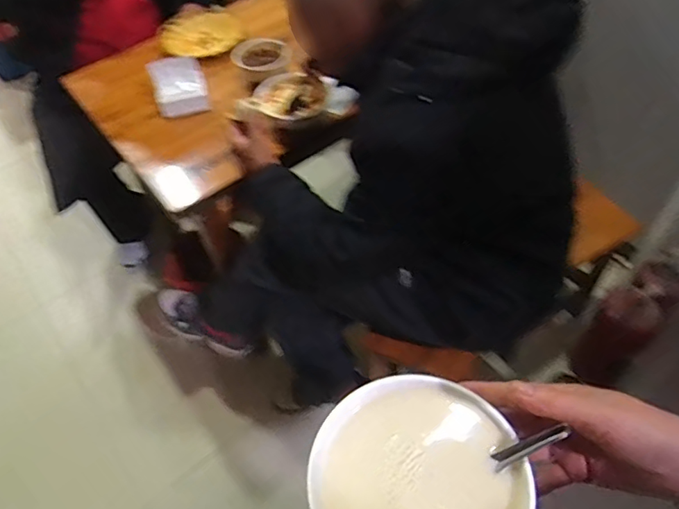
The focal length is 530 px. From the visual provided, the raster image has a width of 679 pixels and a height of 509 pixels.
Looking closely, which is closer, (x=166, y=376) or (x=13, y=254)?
(x=166, y=376)

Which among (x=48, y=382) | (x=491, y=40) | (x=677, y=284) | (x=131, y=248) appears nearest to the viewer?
(x=491, y=40)

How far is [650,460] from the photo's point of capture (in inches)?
12.80

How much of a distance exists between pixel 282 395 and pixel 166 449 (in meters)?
0.35

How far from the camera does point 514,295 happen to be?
0.90m

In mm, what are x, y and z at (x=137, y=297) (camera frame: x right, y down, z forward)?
(-677, 143, 1774)

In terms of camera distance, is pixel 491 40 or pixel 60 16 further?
pixel 60 16

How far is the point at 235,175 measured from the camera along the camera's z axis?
1.08 m

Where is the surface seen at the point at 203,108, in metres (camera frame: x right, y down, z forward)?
(-0.306, -0.328, 1.191)

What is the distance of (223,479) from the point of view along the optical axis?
1391 millimetres

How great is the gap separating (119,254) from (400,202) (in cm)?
132.1

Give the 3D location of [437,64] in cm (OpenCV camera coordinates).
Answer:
(13.3, -25.9, 72.1)

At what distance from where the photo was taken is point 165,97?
118.0 cm

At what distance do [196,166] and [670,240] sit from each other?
1.12 m

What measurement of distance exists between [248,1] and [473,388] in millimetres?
1315

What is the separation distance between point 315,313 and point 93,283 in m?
0.94

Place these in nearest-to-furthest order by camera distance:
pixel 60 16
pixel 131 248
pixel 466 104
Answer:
pixel 466 104 → pixel 60 16 → pixel 131 248

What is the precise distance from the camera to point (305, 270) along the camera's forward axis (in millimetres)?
990

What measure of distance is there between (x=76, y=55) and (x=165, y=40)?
0.777 ft

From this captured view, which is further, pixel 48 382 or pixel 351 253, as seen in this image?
pixel 48 382

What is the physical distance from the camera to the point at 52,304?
1754 millimetres

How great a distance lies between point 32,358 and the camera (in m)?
1.63

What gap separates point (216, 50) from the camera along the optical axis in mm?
1372
